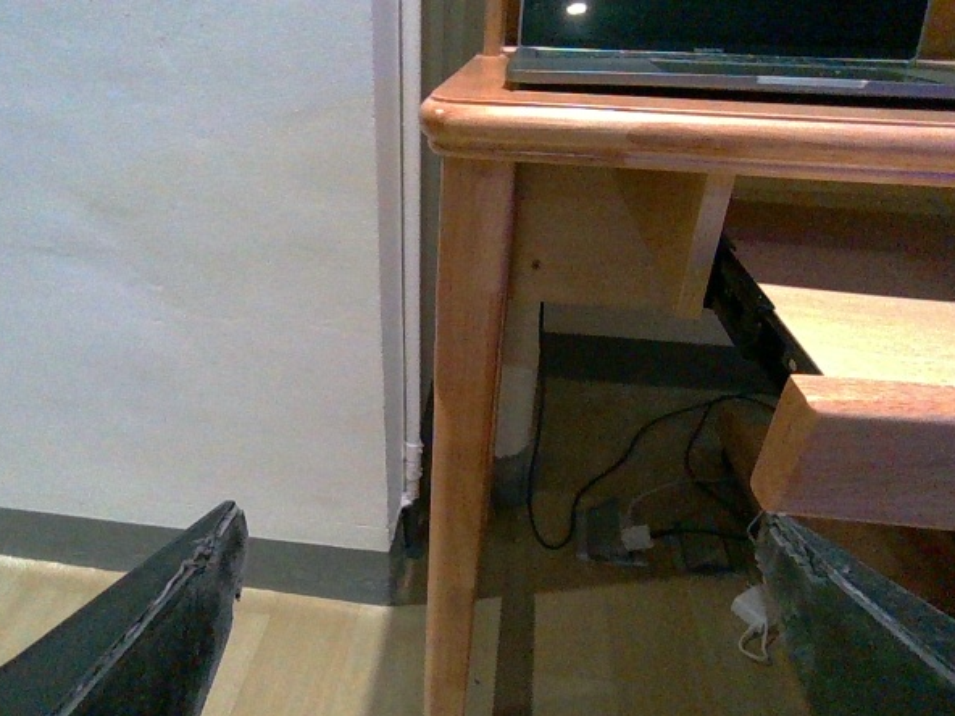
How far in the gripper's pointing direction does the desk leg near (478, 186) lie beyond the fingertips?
26.1 cm

